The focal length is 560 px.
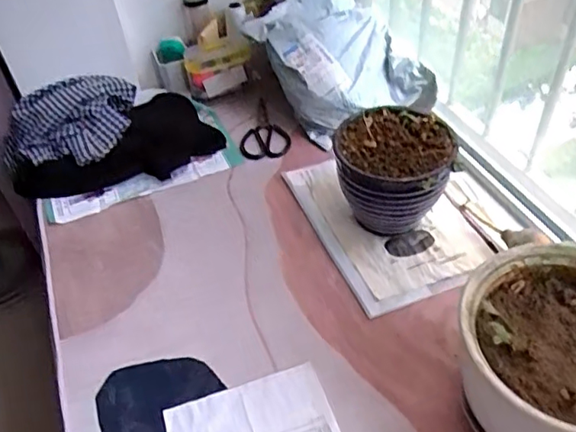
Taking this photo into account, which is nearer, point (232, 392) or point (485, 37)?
point (232, 392)

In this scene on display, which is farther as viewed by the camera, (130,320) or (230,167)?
(230,167)

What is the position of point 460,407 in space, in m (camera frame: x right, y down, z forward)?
(0.215, 0.240, 0.702)

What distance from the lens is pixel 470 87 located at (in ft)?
3.591

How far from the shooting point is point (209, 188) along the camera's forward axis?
40.62 inches

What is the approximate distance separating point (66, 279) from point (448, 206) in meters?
0.637

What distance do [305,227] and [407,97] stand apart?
1.125 feet

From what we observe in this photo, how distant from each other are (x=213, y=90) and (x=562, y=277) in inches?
32.53

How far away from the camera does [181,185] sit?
1.040 meters

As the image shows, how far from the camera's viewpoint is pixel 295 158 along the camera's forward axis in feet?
3.532

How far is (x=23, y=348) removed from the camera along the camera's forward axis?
1.841 meters

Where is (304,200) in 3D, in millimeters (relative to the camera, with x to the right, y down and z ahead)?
(30, -28, 992)

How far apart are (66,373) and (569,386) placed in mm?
628

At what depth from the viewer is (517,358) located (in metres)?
0.589

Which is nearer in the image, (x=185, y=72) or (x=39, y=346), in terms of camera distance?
(x=185, y=72)

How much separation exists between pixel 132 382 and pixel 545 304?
535 millimetres

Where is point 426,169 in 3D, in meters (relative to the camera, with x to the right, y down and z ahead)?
(0.198, -0.066, 0.801)

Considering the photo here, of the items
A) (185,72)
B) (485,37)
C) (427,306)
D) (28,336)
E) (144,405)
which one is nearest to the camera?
(144,405)

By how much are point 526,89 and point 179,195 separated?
683mm

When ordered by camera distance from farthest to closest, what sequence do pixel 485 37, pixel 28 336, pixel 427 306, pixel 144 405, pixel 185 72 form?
pixel 28 336, pixel 185 72, pixel 485 37, pixel 427 306, pixel 144 405

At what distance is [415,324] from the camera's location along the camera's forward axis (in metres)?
0.803

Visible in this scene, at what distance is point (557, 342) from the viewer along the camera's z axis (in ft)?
1.992

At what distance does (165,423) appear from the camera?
0.721 meters
